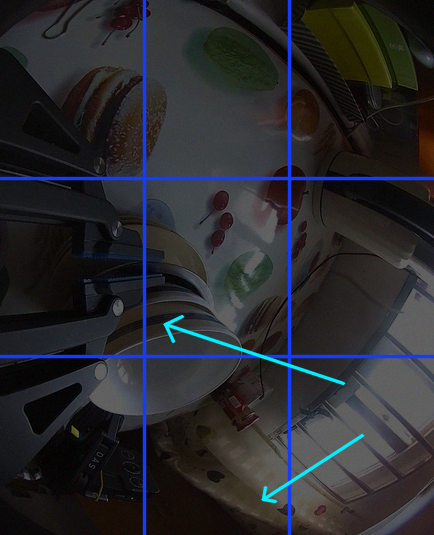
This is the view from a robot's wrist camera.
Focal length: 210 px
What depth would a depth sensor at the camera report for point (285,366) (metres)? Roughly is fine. 0.56
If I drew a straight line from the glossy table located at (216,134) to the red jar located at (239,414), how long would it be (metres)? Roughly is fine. 0.54
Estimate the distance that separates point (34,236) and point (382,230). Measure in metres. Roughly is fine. 0.37
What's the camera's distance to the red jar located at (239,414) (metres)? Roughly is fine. 0.40
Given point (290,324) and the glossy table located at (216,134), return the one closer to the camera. glossy table located at (216,134)
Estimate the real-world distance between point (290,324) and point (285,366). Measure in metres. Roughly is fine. 0.18
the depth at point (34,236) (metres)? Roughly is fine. 0.12
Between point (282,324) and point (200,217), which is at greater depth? point (282,324)
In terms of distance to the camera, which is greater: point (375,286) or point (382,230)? point (375,286)
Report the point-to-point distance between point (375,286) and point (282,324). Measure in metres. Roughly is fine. 0.26
